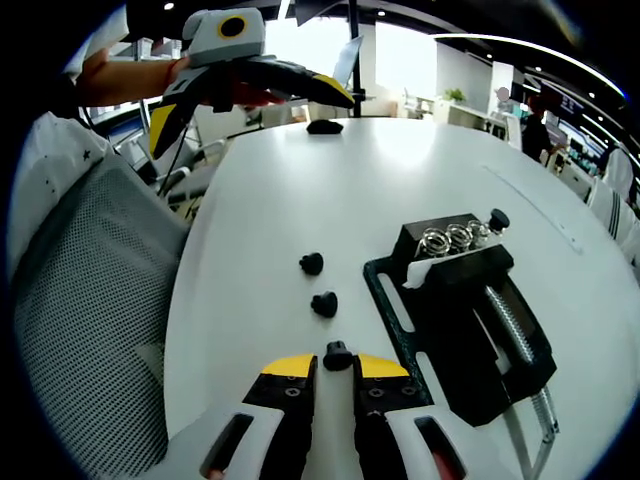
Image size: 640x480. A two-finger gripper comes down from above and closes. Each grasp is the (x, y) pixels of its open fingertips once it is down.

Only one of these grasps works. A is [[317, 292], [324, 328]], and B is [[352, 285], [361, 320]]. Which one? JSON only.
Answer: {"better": "A", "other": "misses"}

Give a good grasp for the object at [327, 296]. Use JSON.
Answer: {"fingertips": [[298, 311], [352, 304]]}

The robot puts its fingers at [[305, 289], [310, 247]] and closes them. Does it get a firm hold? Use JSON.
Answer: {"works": true}

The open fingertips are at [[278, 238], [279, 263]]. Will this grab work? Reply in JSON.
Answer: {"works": false, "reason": "misses"}

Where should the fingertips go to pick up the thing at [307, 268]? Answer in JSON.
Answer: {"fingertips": [[309, 252], [317, 285]]}

